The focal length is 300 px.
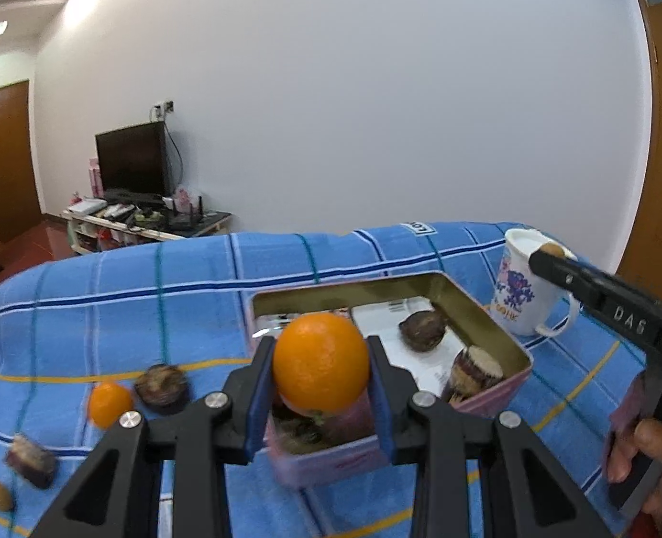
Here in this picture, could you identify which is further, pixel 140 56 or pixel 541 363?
pixel 140 56

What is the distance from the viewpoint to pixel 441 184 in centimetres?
112.8

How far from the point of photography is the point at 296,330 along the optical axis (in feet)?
0.33

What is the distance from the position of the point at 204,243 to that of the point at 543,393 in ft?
1.20

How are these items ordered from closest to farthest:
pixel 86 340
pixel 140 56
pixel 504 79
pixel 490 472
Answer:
pixel 490 472 → pixel 86 340 → pixel 504 79 → pixel 140 56

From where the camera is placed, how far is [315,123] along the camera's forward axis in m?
1.17

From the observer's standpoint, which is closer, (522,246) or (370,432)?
(370,432)

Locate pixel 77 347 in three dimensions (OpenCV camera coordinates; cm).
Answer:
(-23.7, 7.4, 19.0)

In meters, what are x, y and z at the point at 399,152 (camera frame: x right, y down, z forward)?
(0.287, -0.483, 1.126)

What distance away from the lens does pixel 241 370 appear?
92mm

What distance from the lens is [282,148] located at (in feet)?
4.16

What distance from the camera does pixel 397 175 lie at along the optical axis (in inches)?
46.17

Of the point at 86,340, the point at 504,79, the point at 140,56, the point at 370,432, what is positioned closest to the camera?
the point at 370,432

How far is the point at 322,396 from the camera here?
90 mm

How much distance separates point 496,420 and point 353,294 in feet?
0.71

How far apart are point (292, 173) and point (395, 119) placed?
1.753 ft

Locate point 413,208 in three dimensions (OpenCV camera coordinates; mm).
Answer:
(356, -259, 1217)

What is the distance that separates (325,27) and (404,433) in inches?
54.92

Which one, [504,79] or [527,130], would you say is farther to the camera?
[527,130]

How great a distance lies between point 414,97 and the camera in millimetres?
998

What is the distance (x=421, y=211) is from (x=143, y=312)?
1.17 meters

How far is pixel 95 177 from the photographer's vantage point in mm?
1613

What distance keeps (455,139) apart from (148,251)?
1.15 m
